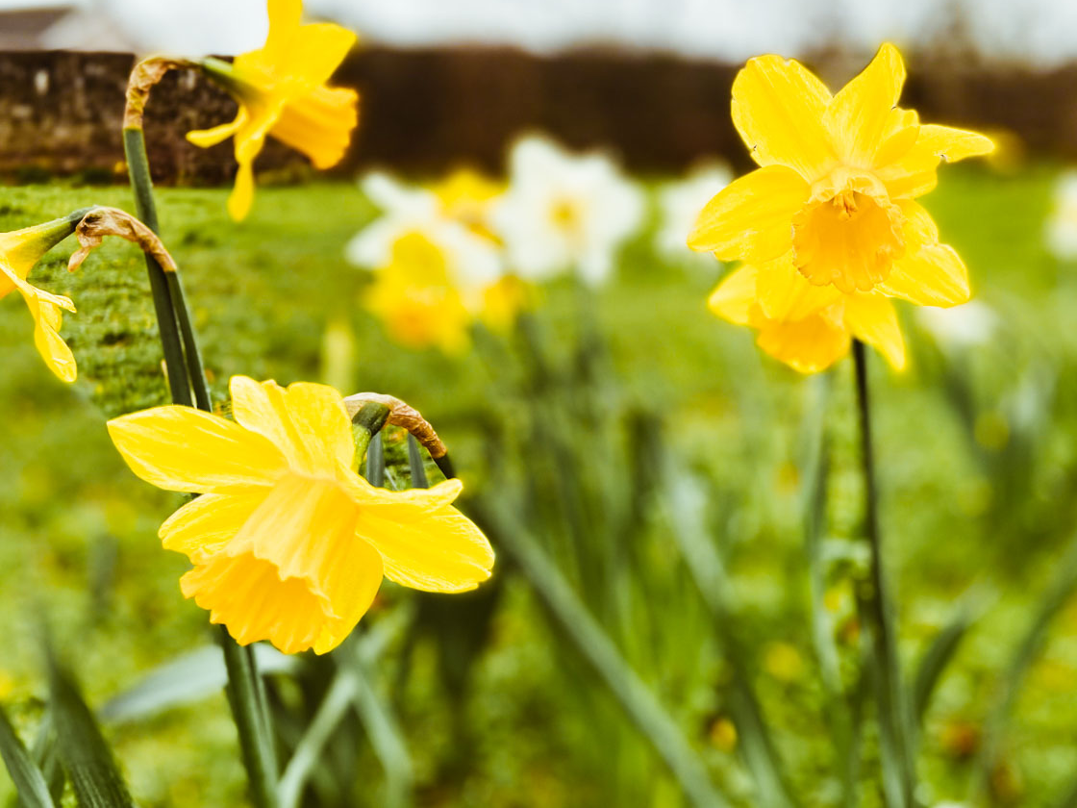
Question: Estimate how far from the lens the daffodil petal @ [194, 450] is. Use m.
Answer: 0.256 m

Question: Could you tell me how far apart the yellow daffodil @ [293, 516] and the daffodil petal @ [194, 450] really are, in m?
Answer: 0.026 m

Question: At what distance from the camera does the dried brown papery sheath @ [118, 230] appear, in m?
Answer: 0.269 m

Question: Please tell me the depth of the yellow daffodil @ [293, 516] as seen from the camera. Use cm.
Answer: 25.9 cm

